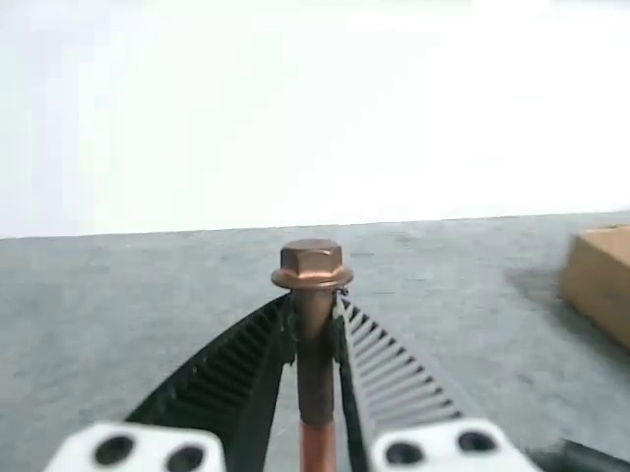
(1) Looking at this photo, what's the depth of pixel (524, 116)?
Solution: It's about 17.1 in away.
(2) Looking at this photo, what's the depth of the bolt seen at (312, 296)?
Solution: It's about 4.3 in away.
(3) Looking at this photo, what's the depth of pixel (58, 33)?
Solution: It's about 13.6 in away.
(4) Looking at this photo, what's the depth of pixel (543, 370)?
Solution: It's about 10.2 in away.
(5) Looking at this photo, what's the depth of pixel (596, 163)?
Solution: It's about 18.4 in away.
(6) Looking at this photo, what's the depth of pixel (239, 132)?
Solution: It's about 15.7 in away.
